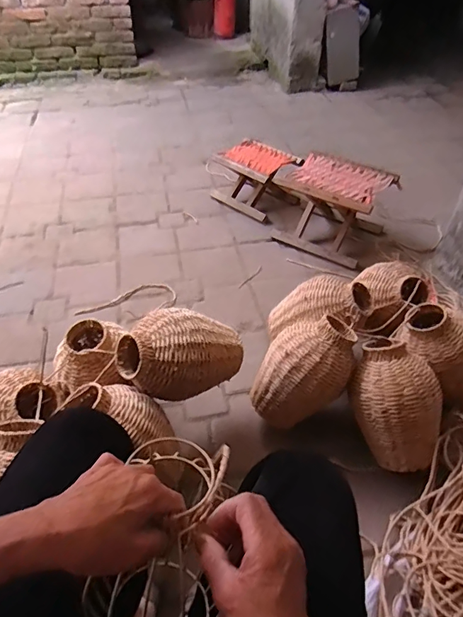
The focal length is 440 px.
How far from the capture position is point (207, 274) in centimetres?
144.4

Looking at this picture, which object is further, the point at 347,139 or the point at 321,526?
the point at 347,139

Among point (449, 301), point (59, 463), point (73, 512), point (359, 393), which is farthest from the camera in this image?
point (449, 301)

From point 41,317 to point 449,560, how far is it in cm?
115.1

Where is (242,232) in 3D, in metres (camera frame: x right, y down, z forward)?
(0.041, -0.282, 1.631)

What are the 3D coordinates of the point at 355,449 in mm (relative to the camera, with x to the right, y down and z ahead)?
(274, 313, 977)

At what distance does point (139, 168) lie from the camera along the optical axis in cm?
194.8

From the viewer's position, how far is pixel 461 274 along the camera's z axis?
138.6 centimetres

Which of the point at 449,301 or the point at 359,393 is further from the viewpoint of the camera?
the point at 449,301

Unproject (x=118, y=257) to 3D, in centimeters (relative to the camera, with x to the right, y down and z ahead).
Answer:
(-38.6, -17.6, 150.7)

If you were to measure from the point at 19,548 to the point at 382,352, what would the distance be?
76.4cm

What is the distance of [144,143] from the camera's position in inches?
83.52

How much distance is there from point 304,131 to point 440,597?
2223 mm

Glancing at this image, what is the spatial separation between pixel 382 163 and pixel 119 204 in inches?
49.45

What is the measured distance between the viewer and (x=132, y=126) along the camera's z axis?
2.293m

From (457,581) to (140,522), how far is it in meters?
0.663

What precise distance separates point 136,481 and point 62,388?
1.941 ft

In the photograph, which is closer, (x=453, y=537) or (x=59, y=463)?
(x=59, y=463)

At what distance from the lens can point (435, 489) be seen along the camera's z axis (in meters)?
0.859

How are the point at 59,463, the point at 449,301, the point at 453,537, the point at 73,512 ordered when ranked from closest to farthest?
the point at 73,512, the point at 59,463, the point at 453,537, the point at 449,301

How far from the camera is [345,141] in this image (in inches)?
90.64

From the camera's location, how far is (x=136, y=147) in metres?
2.085

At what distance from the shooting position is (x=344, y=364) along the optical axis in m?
0.881
